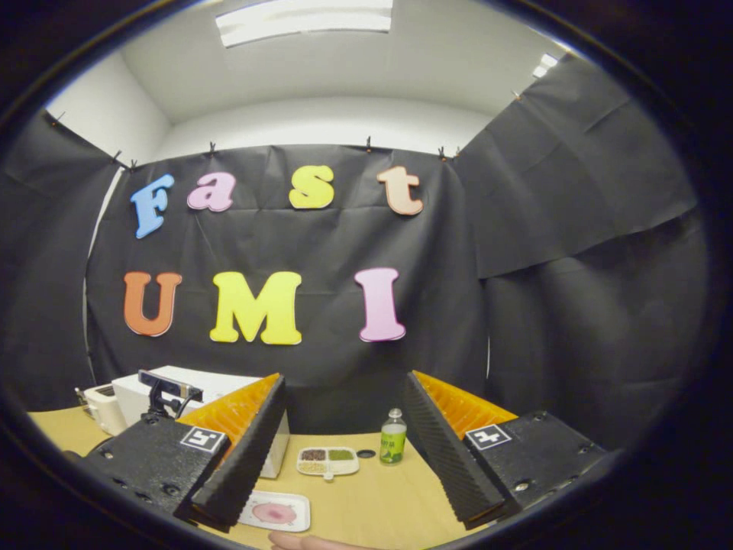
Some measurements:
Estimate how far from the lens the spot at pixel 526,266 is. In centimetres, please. It's 67.0 centimetres away.
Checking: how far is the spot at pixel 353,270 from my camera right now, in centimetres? Around 87.6 centimetres.
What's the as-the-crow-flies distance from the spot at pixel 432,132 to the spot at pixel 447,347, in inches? I get 67.4 inches.
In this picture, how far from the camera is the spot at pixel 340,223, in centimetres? Around 91.9 centimetres.
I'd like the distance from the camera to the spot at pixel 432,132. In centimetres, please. Approximately 153.4 centimetres.
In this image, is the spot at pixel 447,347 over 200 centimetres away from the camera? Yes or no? No
